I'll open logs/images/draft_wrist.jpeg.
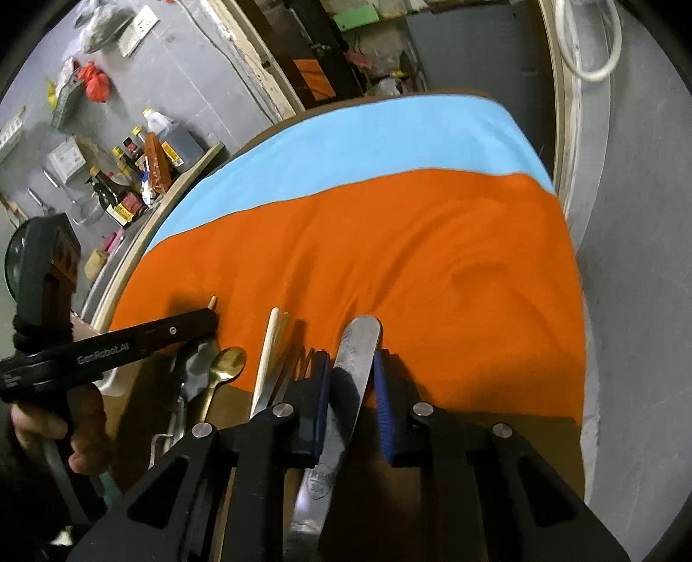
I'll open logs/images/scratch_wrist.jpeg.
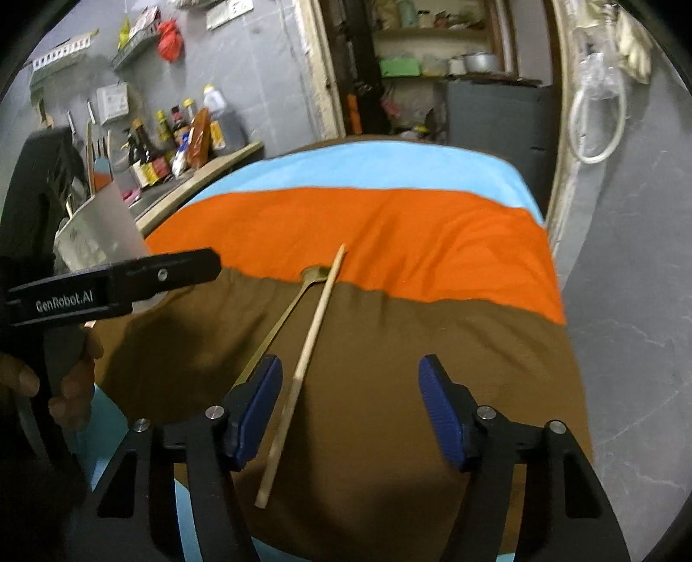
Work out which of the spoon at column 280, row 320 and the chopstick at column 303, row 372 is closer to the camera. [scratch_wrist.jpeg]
The chopstick
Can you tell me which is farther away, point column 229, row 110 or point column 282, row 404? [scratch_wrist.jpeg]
Point column 229, row 110
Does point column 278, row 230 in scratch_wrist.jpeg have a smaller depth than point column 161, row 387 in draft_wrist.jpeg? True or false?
False
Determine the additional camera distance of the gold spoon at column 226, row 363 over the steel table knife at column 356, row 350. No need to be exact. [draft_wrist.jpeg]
3 cm
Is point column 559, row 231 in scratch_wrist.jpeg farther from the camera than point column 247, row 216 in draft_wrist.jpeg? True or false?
True
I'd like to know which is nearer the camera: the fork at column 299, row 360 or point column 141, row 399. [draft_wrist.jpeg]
The fork at column 299, row 360
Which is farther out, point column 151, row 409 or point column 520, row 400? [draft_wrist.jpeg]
Point column 151, row 409
